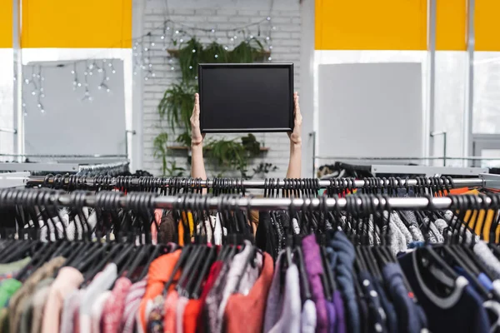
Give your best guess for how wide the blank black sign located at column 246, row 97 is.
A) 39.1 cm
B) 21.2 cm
A
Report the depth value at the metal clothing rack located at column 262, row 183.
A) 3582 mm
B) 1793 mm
B
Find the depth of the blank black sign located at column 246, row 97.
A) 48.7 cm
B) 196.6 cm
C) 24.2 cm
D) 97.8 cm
B
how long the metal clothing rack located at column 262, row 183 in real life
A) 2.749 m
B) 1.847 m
B
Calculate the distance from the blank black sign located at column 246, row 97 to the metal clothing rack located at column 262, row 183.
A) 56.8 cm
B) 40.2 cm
B
